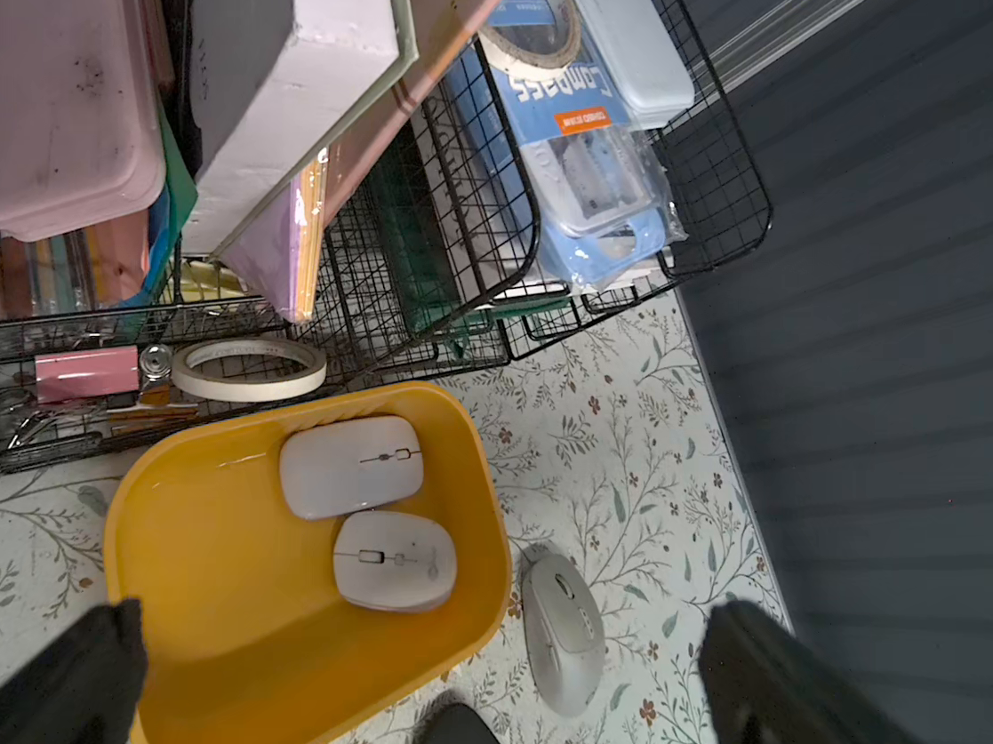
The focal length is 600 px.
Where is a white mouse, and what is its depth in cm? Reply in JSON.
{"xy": [394, 551], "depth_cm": 39.7}
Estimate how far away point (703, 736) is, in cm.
53.0
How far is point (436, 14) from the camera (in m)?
0.232
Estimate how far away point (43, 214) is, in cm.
27.5
